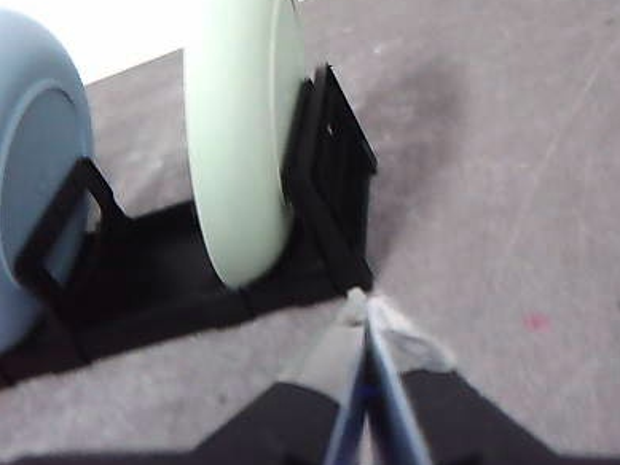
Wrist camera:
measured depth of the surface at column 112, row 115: 0.741 m.
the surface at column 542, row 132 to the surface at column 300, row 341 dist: 0.186 m.
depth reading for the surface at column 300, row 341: 0.377 m.
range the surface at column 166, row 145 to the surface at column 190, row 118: 0.350 m.
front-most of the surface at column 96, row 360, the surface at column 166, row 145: The surface at column 96, row 360.
